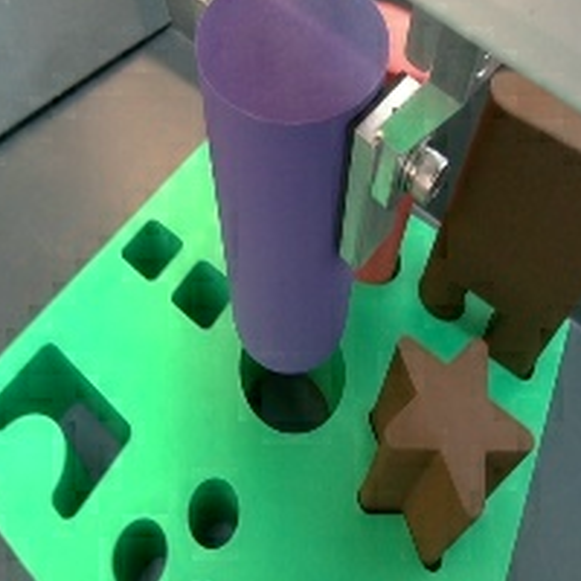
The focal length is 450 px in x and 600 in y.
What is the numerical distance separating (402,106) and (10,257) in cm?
29.7

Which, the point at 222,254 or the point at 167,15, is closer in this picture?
the point at 222,254

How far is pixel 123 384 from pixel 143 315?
30 mm

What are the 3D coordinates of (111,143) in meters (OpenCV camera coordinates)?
(-0.147, -0.091, 0.364)

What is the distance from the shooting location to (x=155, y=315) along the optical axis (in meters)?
0.236

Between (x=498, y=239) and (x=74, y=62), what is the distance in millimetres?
365

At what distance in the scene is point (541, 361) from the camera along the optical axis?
24.0cm

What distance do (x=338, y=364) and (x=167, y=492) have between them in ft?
0.321

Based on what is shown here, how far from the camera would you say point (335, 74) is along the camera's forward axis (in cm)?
11.5

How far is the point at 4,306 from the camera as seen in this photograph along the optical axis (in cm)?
28.9

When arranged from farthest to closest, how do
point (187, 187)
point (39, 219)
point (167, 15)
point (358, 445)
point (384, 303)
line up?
point (167, 15)
point (39, 219)
point (187, 187)
point (384, 303)
point (358, 445)

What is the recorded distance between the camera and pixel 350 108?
110 mm

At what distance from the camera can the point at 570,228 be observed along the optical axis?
0.179 metres

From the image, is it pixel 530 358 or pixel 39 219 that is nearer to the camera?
pixel 530 358

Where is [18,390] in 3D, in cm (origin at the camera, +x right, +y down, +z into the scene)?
(-13.4, 3.7, 22.0)

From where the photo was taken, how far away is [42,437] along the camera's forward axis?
0.203 m

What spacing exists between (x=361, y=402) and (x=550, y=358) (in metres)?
0.105

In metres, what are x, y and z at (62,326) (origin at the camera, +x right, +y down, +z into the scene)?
(-0.117, 0.014, 0.229)

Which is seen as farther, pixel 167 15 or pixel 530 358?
pixel 167 15

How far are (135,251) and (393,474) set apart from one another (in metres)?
0.173

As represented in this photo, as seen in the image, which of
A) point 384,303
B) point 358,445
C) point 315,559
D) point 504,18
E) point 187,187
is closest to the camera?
point 504,18

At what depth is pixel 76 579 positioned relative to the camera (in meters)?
0.179

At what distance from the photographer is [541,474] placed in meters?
0.266
